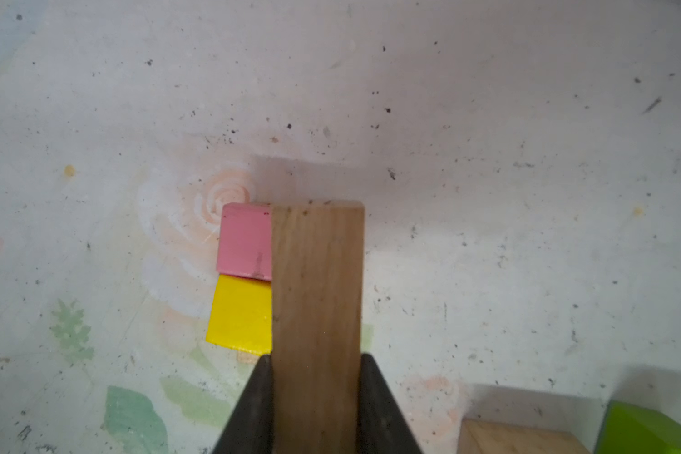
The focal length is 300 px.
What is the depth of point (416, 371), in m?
0.165
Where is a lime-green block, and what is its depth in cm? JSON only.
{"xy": [640, 430], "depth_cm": 14.6}
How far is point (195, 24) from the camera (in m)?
0.157
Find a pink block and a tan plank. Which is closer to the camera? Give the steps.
Pink block: at (244, 259), depth: about 13.4 cm
Tan plank: at (316, 228), depth: about 7.9 cm
Compare the depths: 7.9 < 13.4
Answer: tan plank
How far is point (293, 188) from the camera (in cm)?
16.1
